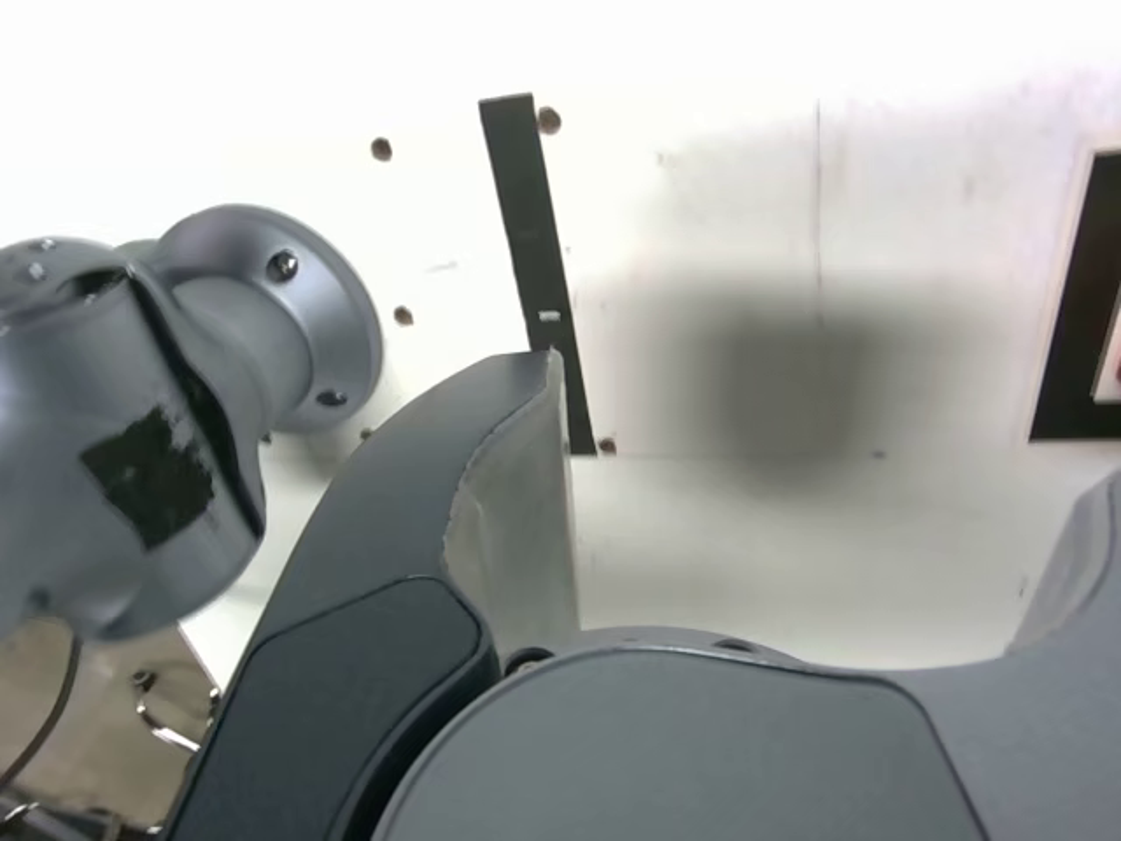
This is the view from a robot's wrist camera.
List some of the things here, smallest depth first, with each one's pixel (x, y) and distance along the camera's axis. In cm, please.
1. black strip: [510, 132]; 23.8 cm
2. black strip: [1065, 409]; 25.0 cm

